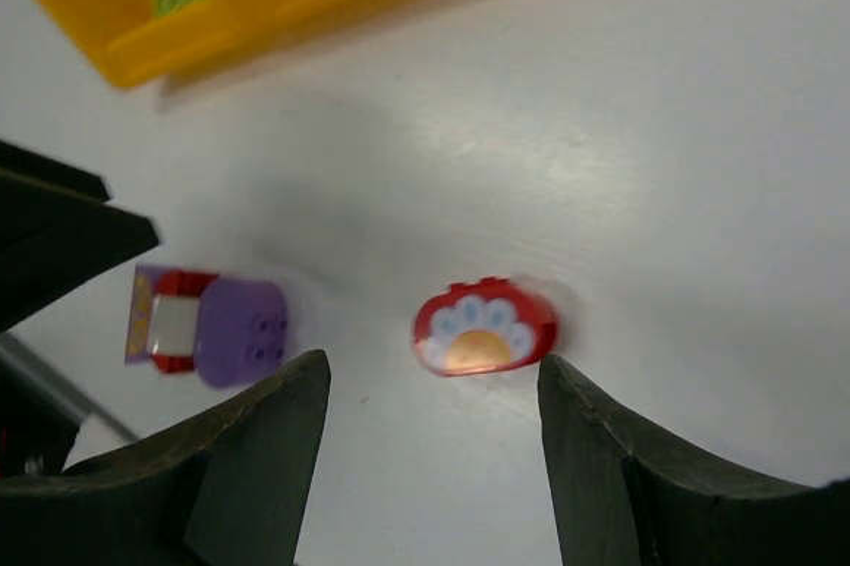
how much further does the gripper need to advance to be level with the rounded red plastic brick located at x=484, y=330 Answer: About 73 millimeters.
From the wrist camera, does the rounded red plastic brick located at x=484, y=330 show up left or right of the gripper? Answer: Right.
